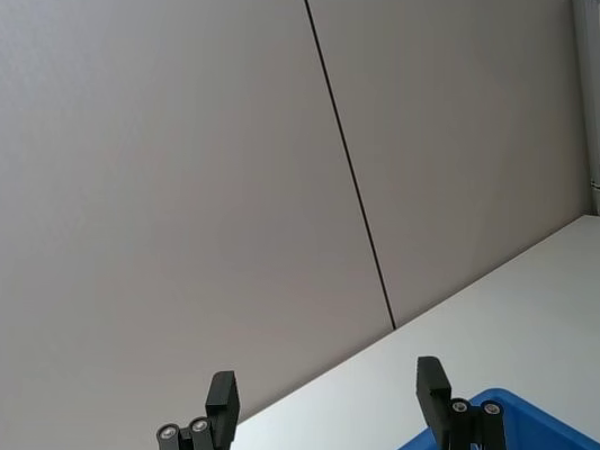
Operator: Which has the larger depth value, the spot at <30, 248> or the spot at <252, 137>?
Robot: The spot at <252, 137>
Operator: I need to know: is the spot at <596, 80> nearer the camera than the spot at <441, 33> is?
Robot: No
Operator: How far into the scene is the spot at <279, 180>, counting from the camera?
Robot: 506 millimetres
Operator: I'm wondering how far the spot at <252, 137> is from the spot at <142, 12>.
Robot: 158 millimetres
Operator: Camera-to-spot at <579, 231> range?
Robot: 711 millimetres
